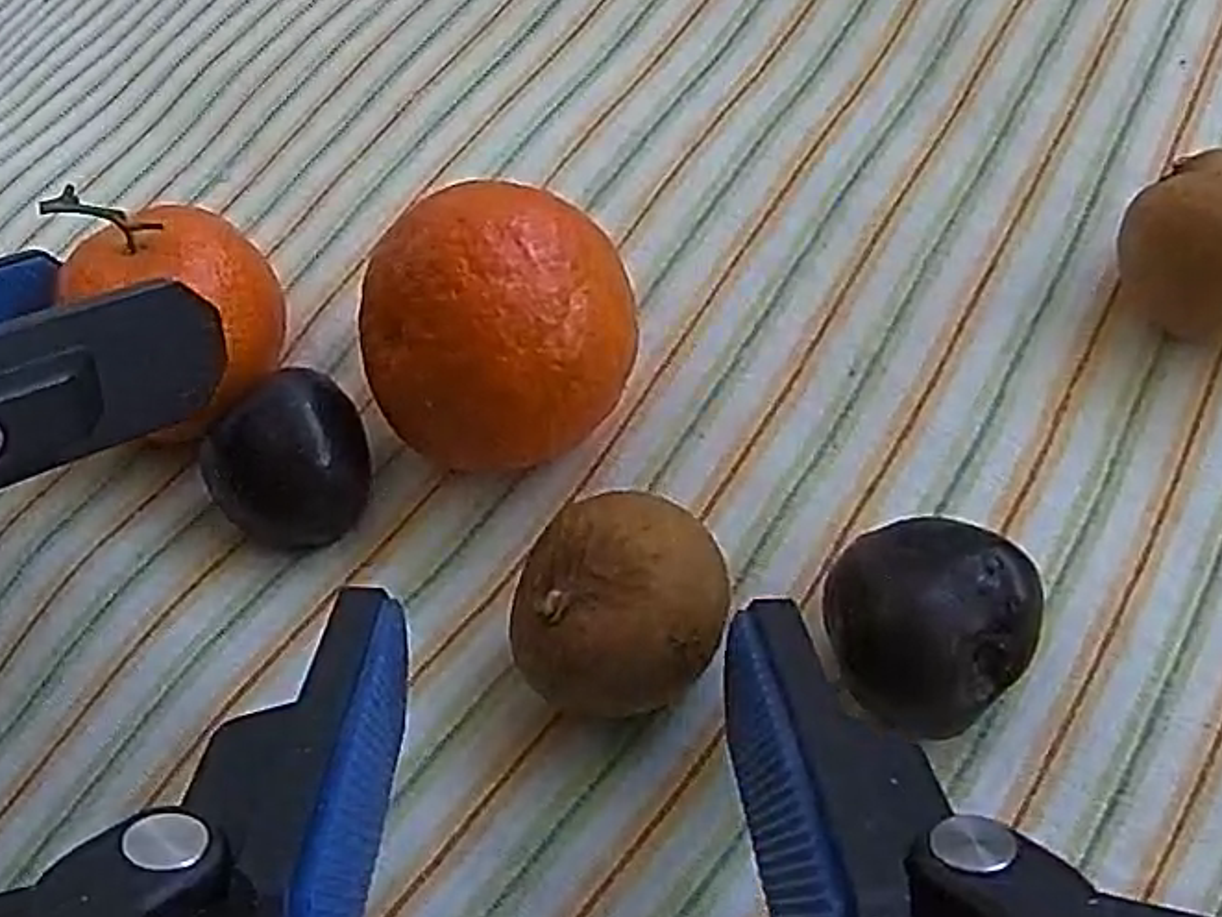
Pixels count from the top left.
the on-screen vertical direction for getting the dark plum-like fruit at (x=930, y=603) to the large orange at (x=500, y=311) is up
The dark plum-like fruit at (x=930, y=603), compared to the large orange at (x=500, y=311), appears on the right side in the image.
Carrying the dark plum-like fruit at (x=930, y=603) to the small brown fruit at (x=622, y=603) means a horizontal move to the left in the frame.
